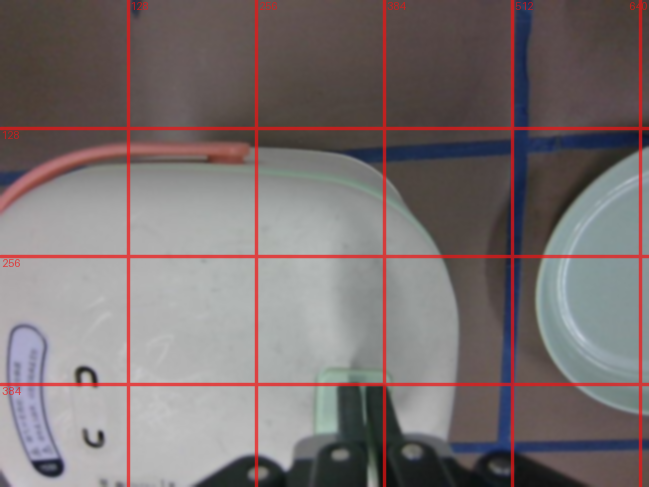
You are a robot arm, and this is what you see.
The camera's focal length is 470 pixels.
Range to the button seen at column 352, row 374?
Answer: 157 mm.
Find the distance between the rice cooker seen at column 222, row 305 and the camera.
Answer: 154 mm.
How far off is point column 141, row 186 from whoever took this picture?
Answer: 159 mm.
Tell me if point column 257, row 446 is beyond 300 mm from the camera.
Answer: No.
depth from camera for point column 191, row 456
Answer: 168 mm.
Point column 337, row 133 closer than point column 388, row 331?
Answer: No.
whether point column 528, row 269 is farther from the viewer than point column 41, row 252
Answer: Yes.
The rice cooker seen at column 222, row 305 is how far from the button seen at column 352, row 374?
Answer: 49 mm.
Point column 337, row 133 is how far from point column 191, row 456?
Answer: 217 mm.
